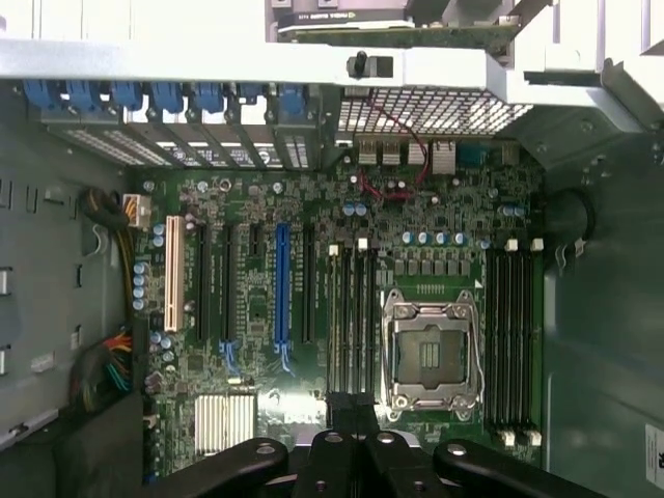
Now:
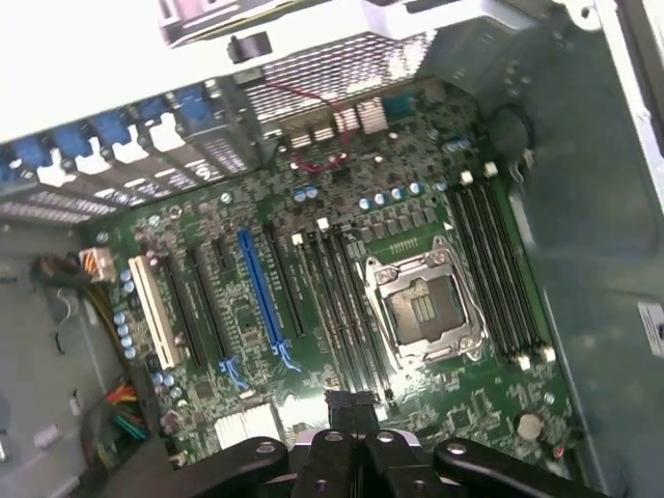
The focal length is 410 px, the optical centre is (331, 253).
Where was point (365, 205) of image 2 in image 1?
[407, 239]
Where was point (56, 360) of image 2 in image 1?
[72, 291]
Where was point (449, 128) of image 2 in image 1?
[510, 192]
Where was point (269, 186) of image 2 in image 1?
[322, 190]
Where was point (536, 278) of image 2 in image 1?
[546, 362]
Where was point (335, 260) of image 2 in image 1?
[361, 282]
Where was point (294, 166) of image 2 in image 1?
[353, 180]
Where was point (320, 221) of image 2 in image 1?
[360, 240]
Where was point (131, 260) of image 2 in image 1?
[169, 217]
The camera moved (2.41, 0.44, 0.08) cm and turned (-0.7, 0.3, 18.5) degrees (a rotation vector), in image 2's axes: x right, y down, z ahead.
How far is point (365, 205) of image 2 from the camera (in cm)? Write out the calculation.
In image 1: (407, 239)
Lens distortion: small
Without the rotation = (407, 239) rotated by (0.7, -0.3, -18.5) degrees = (396, 211)
Disparity in x = 396 - 365 = 31 px
Pixels from centre = 396 - 331 = 65 px
Depth = (focal length × move right - pixels from centre × move ahead) / disparity = (410 × 2.41 - 65 × 0.08) / 31 = (988.1 - 5.2) / 31 = 982.9 / 31 = 31.7 cm
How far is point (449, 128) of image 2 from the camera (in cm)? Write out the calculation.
In image 1: (510, 192)
Lens distortion: small
Without the rotation = (510, 192) rotated by (0.7, -0.3, -18.5) degrees = (479, 134)
Disparity in x = 479 - 449 = 30 px
Pixels from centre = 479 - 331 = 148 px
Depth = (focal length × move right - pixels from centre × move ahead) / disparity = (410 × 2.41 - 148 × 0.08) / 30 = (988.1 - 11.84) / 30 = 976.26 / 30 = 32.5 cm
